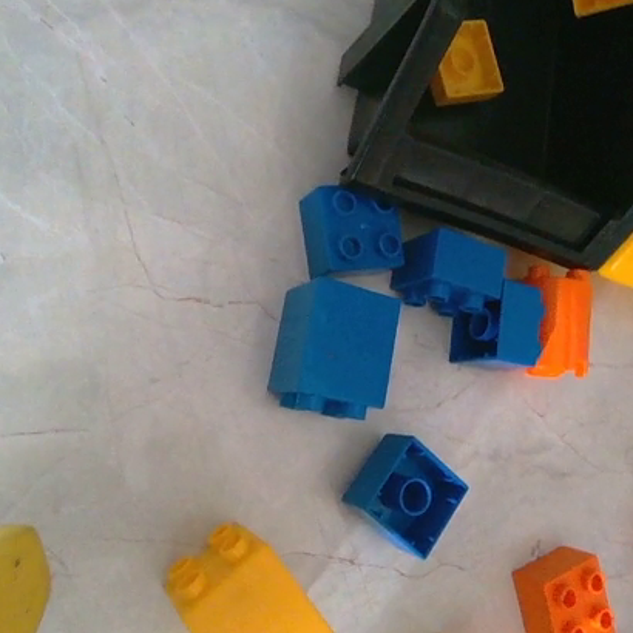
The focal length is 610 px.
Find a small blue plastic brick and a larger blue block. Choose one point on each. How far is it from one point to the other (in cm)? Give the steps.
Small blue plastic brick: pixel (405, 487), depth ≈ 22.2 cm
Larger blue block: pixel (453, 270), depth ≈ 22.2 cm
Offset in the image plane ≈ 8.1 cm
Depth offset = 22.2 - 22.2 = 0.0 cm
Straight-line distance = √(offset in the image plane² + depth offset²) = √(8.1² + 0.0²) = 8.1 cm
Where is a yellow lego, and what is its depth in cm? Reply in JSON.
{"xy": [247, 610], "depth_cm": 17.9}
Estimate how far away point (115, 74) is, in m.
0.207
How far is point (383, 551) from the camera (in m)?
0.232
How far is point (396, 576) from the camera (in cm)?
23.4
